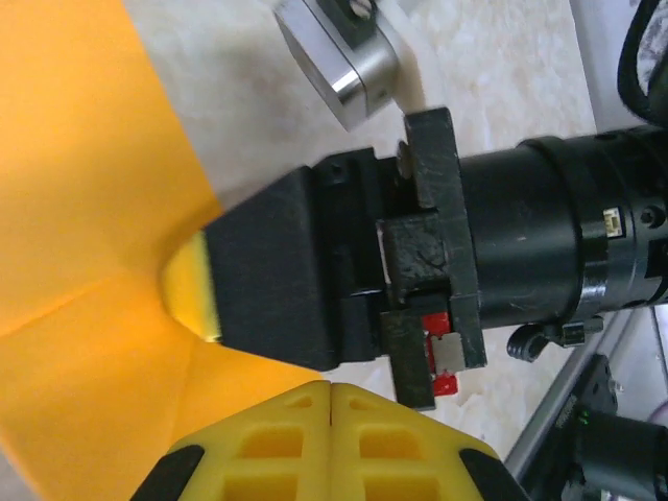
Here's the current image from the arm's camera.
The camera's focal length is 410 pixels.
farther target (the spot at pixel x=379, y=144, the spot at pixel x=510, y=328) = spot at pixel x=510, y=328
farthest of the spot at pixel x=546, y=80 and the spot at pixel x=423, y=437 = spot at pixel x=546, y=80
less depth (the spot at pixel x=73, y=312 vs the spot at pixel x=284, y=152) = spot at pixel x=73, y=312
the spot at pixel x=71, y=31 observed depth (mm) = 137
